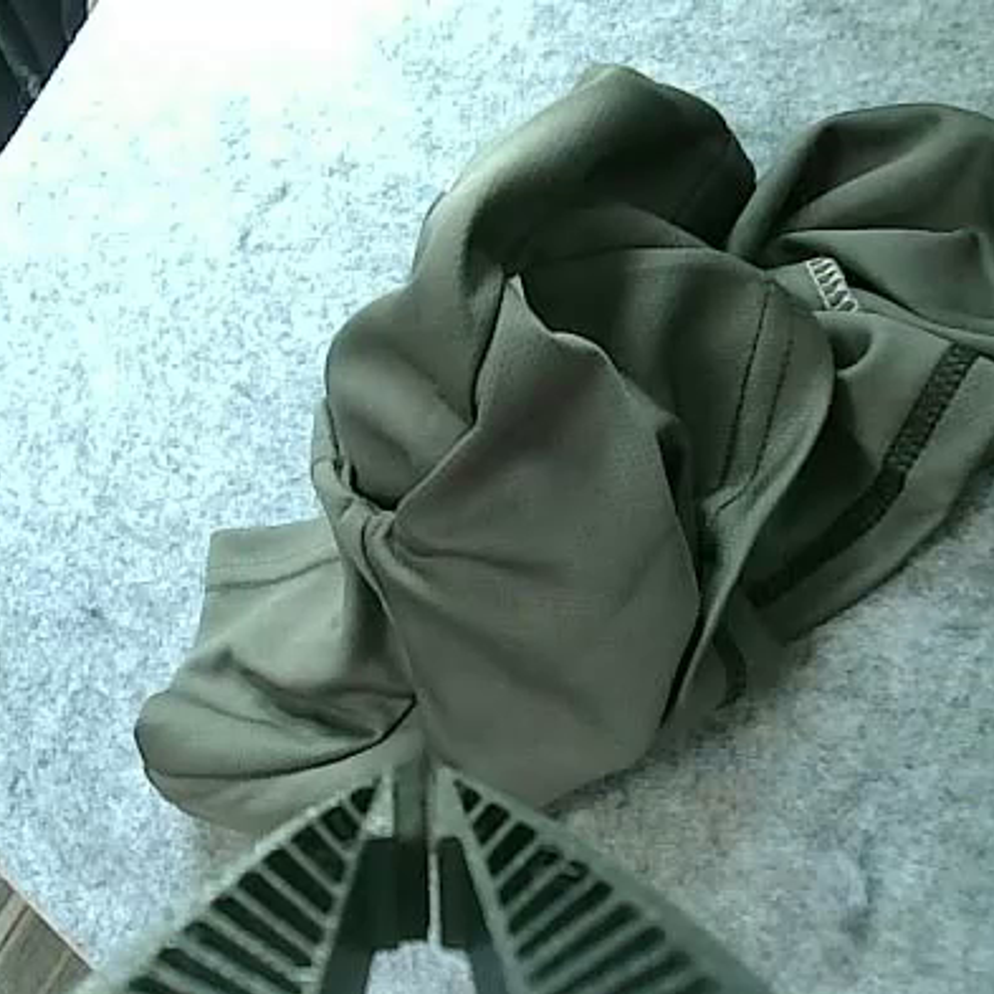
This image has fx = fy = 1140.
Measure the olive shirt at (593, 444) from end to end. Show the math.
Real size ≈ 25.2 cm
Edges: (185, 806), (967, 114)
Apparent size = √((967 - 185)² + (806 - 114)²) = 1044 px
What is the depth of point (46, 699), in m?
0.352
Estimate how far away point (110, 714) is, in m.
0.342
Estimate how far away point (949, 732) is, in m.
0.249
